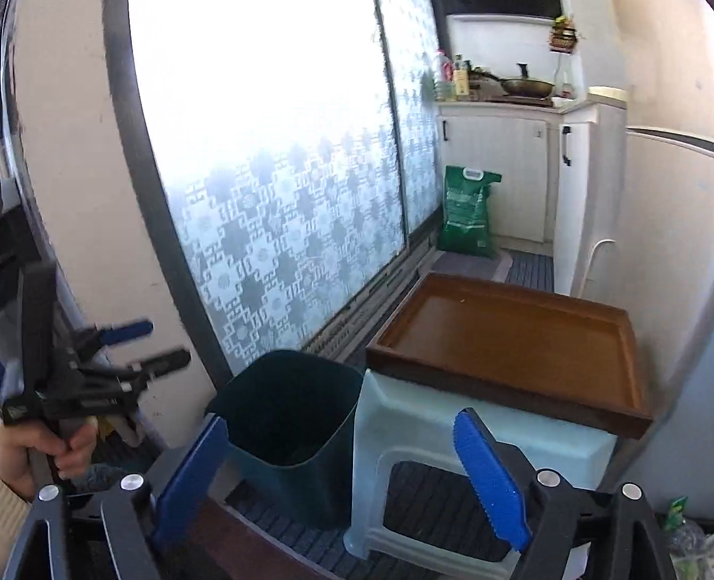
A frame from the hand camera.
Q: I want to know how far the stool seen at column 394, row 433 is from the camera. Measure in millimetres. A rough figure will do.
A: Around 280mm.
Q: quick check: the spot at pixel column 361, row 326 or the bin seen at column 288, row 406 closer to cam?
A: That's the bin seen at column 288, row 406.
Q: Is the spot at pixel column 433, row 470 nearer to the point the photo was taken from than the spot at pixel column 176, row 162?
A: No
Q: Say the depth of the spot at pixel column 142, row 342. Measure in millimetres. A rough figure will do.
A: It's roughly 393mm from the lens.
